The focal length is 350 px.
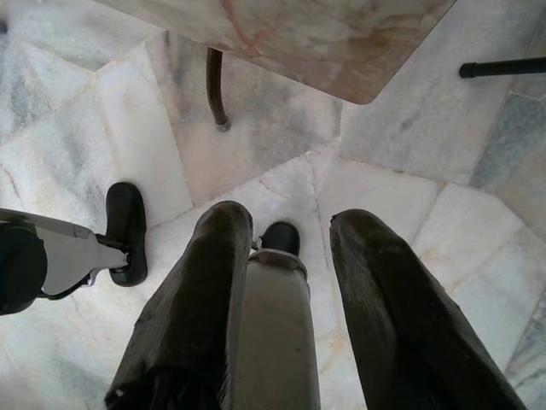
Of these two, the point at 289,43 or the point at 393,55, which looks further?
the point at 289,43

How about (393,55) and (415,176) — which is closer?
(393,55)

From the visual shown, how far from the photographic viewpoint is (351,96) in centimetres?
33.2

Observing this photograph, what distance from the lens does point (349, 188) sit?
628 millimetres

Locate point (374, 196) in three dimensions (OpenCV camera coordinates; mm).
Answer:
(187, -16, 627)

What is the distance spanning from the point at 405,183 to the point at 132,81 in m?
0.548

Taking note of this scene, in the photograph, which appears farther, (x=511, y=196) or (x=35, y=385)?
(x=35, y=385)

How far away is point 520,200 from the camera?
24.37 inches

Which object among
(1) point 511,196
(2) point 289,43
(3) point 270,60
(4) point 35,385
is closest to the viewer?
(2) point 289,43

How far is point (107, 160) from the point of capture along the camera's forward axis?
0.656 m

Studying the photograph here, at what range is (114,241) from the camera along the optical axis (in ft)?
1.925

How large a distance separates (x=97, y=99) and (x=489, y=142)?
738mm

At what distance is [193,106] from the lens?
635mm

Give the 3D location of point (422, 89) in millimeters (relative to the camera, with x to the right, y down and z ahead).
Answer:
(268, -208, 606)

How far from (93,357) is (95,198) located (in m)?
0.324

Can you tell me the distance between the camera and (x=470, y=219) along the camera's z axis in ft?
2.051

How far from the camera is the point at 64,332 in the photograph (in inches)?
27.04

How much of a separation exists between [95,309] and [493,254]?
78.1cm

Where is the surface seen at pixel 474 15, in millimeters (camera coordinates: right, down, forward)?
(354, -334, 591)

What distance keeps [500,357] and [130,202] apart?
0.761 meters

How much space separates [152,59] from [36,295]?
46.2 cm

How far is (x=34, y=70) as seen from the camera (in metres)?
0.651

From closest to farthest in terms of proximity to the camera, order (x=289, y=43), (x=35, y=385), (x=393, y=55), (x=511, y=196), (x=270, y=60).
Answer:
(x=393, y=55) < (x=289, y=43) < (x=270, y=60) < (x=511, y=196) < (x=35, y=385)
